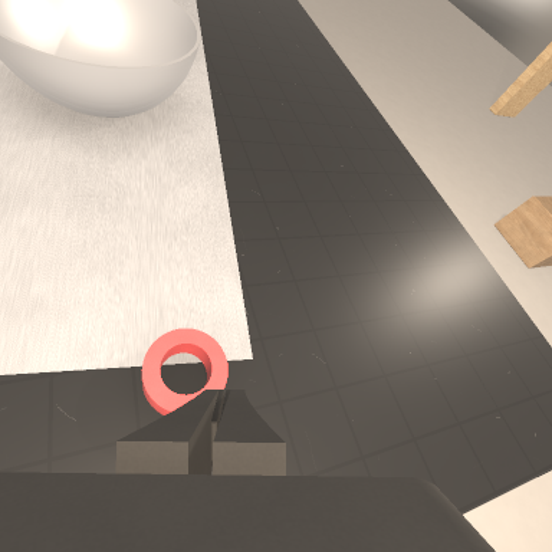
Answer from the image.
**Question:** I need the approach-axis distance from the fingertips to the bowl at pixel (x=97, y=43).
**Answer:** 8.5 inches.

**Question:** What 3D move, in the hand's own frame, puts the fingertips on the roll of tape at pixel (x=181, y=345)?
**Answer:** Left: 1.3 inches; up: 0.5 inches; forward: 2.7 inches.

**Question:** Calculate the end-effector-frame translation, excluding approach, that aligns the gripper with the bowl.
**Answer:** Left: 6.3 inches; up: 12.6 inches.

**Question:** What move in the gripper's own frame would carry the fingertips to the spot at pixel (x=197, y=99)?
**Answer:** Left: 2.0 inches; up: 10.7 inches; forward: 9.6 inches.

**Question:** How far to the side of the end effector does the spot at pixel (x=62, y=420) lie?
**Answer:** Left: 3.8 inches.

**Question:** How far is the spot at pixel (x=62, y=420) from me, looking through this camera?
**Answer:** 7.3 inches.

